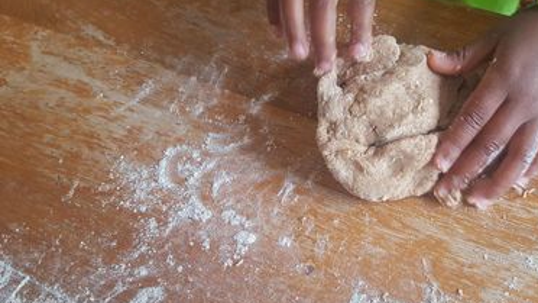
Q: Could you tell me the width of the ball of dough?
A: 0.089 metres.
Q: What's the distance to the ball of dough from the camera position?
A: 0.675 metres.
